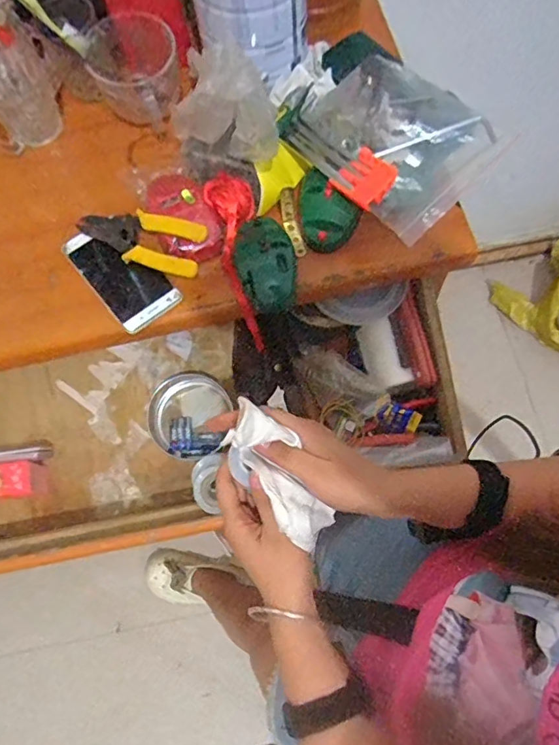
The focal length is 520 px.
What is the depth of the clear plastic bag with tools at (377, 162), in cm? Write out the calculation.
Edges: (309, 88), (449, 211)
Physical size across the line of sight ~ 20.1 cm
Size in pixels = sqrt((449 - 309)**2 + (211 - 88)**2) = 186 px
Depth = focal length * physical size / size in pixels = 520 * 20.1 / 186 = 56.2 cm
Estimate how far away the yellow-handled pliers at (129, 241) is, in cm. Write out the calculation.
Edges: (79, 231), (195, 261)
Physical size across the line of sight ~ 12.9 cm
Size in pixels = sqrt((195 - 79)**2 + (261 - 231)**2) = 120 px
Depth = focal length * physical size / size in pixels = 520 * 12.9 / 120 = 55.9 cm
